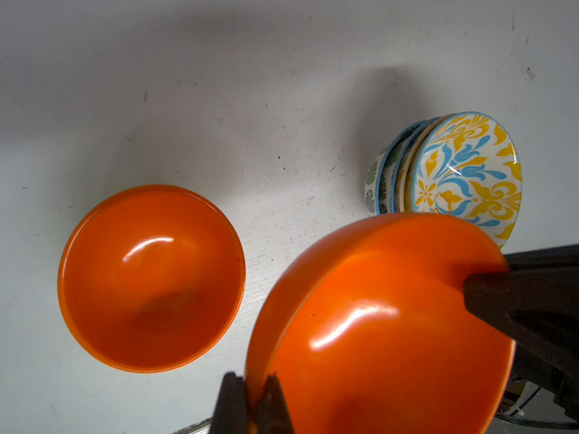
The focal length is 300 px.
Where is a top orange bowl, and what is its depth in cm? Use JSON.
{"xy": [151, 268], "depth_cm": 23.4}
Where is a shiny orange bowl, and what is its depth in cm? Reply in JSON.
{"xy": [390, 368], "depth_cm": 13.6}
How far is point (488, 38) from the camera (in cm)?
35.7
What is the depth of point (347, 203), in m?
0.317
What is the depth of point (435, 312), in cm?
13.0
